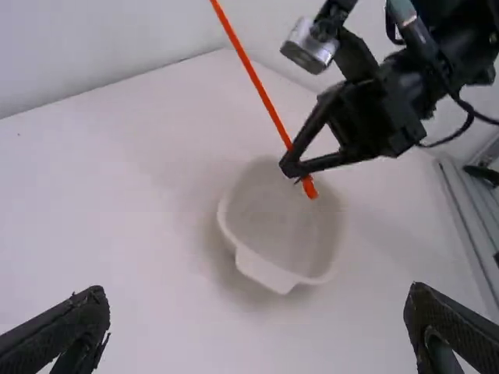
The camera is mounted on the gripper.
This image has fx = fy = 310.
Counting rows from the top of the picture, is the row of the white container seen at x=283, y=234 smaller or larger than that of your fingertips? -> smaller
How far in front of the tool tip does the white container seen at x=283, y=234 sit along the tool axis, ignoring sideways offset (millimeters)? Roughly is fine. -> 251
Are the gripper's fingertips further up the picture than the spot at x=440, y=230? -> no
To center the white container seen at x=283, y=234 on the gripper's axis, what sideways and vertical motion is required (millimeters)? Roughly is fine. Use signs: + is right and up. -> (34, -147)
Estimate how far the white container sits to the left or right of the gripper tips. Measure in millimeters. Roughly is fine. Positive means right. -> 34
